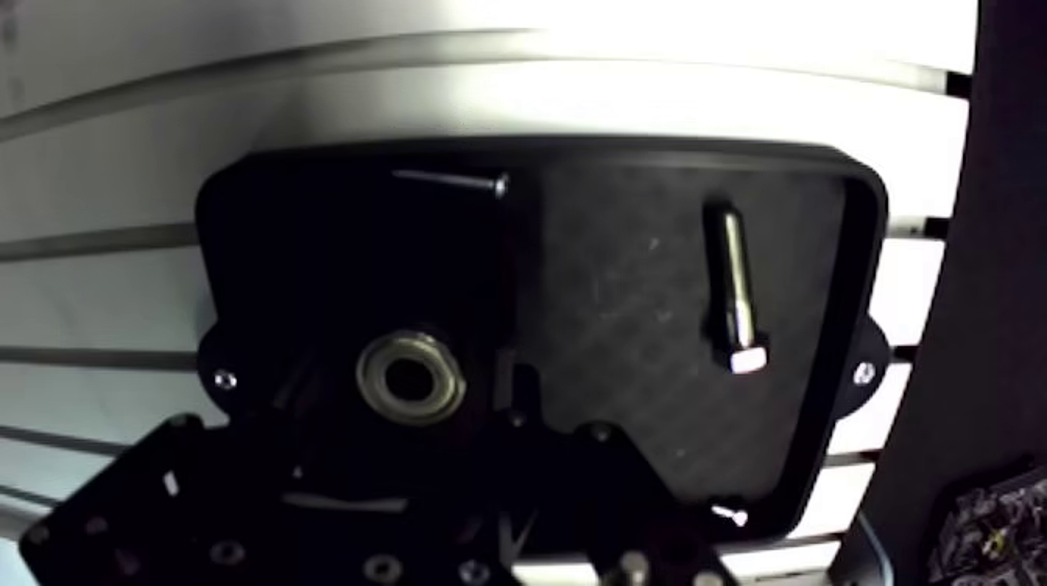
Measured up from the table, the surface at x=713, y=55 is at 0.0 centimetres.
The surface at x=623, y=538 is 9.7 centimetres above the table.
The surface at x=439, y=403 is 1.7 centimetres above the table.
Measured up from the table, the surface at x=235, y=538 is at 10.9 centimetres.
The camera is 16.4 centimetres above the table.
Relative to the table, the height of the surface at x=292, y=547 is 10.5 centimetres.
